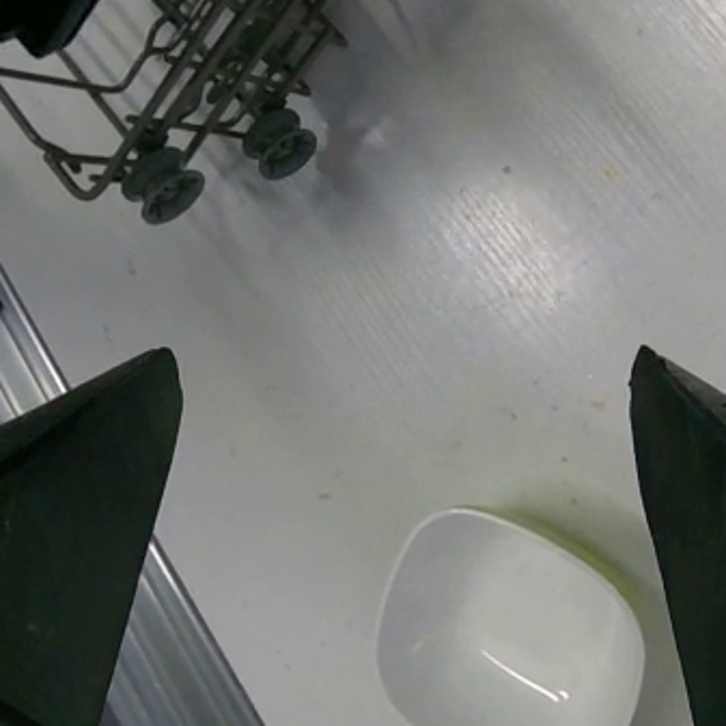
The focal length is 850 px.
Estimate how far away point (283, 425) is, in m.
0.418
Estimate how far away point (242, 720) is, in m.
0.436
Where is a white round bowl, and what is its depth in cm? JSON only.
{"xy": [507, 643], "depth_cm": 36.0}
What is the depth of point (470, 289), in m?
0.369
